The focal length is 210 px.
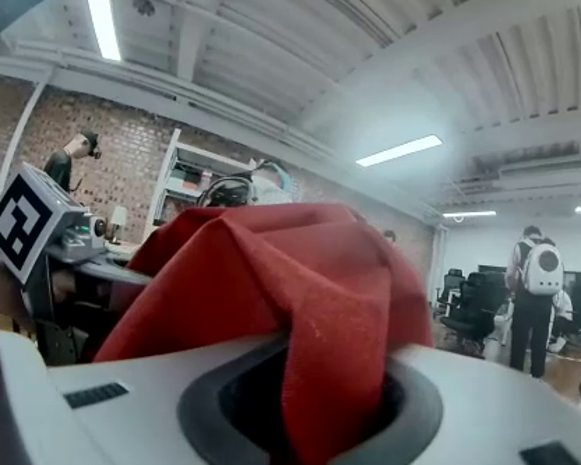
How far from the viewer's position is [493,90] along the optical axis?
1283mm

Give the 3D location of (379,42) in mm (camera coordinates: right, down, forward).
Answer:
(733, -1652, 1325)

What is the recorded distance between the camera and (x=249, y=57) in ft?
5.961

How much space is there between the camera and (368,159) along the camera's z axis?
2.604 metres

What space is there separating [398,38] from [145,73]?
252.2 centimetres

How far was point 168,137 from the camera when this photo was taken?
2306 mm

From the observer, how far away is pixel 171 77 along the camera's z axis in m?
1.814

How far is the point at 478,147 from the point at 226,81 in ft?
11.141

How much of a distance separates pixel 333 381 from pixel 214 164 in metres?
2.361

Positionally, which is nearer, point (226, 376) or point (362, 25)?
point (226, 376)

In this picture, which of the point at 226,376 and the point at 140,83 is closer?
the point at 226,376

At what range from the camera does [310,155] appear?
125.64 inches

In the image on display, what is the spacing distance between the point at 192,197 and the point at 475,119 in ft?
11.237

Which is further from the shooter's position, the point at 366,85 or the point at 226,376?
the point at 366,85

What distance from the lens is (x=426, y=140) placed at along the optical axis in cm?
178.9

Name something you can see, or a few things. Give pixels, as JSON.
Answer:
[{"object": "red tablecloth", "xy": [316, 330]}, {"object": "backpack", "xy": [539, 288]}]

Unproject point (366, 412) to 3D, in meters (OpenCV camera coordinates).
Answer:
(0.030, 0.077, 0.070)

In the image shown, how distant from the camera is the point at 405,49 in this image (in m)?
1.247
